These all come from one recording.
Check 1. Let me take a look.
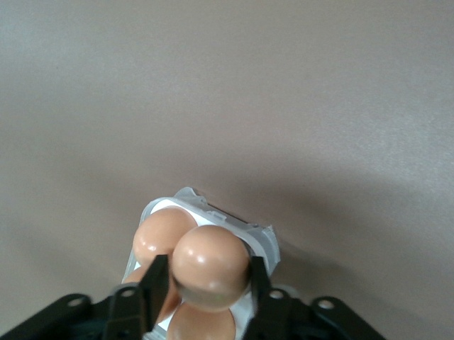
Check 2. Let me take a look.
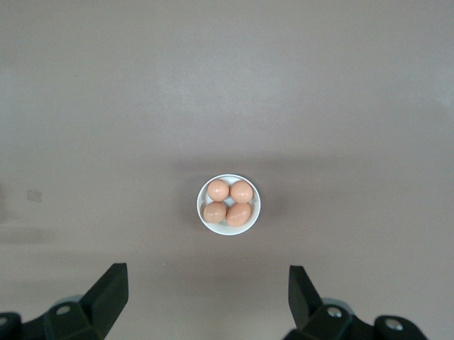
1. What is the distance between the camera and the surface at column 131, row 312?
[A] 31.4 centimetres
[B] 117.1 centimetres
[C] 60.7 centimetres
[C]
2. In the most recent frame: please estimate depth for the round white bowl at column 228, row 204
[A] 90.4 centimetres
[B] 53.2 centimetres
[B]
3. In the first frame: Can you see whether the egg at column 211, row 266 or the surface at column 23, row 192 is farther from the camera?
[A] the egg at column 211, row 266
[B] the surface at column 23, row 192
[B]
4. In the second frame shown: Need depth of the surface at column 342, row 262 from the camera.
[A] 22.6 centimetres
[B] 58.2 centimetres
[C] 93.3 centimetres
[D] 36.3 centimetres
[B]
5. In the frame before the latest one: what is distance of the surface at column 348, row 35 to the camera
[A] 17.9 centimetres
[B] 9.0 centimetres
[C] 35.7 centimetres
[A]
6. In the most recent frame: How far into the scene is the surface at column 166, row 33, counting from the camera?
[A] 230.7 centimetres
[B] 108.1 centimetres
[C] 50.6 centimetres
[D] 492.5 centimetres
[C]
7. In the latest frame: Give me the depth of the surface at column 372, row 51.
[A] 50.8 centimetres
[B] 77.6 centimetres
[A]
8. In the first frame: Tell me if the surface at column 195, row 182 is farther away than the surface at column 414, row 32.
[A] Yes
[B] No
[A]
